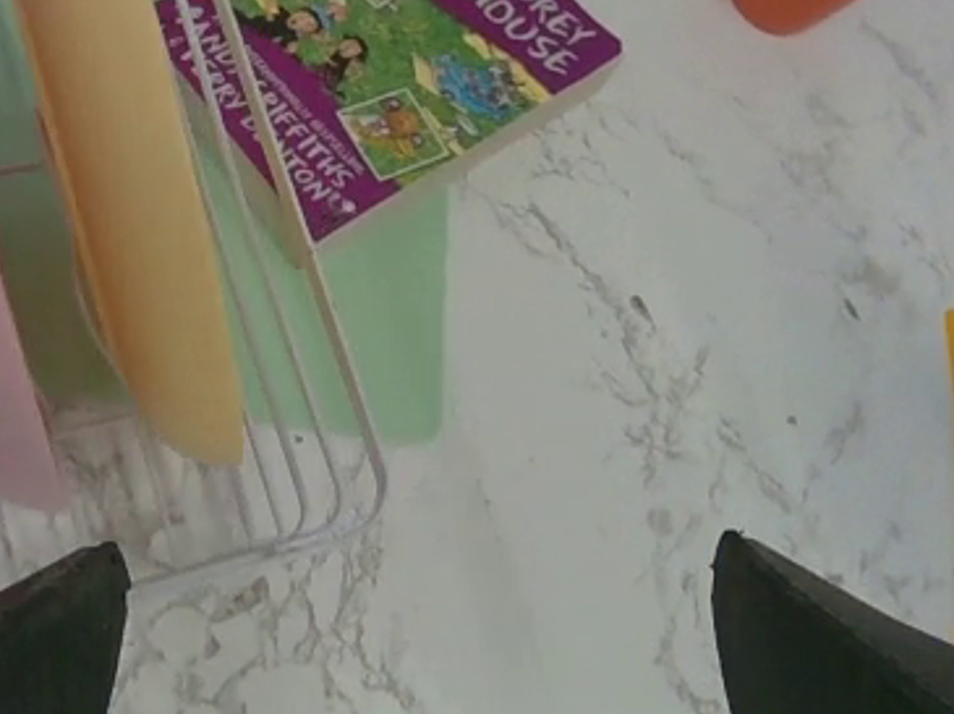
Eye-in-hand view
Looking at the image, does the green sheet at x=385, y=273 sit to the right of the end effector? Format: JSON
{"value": false}
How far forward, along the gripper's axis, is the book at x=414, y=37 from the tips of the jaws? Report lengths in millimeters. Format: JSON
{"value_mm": 363}
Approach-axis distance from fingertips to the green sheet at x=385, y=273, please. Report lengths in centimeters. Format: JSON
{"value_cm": 27}
